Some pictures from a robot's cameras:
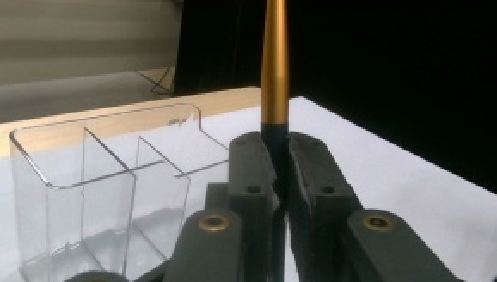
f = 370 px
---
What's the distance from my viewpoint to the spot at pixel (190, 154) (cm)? 28.8 cm
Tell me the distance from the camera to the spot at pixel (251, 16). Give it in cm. 148.6 cm
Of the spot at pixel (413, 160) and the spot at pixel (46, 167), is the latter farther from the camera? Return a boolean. false
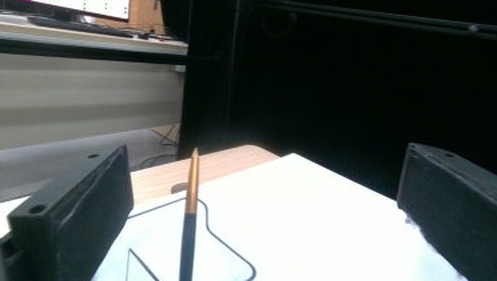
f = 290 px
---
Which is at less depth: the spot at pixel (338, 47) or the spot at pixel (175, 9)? the spot at pixel (338, 47)
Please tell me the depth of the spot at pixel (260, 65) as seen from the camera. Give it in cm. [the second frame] 145.8 cm
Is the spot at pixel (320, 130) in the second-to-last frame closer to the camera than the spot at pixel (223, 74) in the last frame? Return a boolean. true
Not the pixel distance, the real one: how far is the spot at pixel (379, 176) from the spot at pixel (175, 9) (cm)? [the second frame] 166.8 cm
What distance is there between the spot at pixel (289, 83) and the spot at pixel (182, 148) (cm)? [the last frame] 63.6 cm
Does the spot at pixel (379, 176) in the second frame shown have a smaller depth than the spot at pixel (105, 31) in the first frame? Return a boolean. true
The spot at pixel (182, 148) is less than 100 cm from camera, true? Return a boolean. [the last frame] false
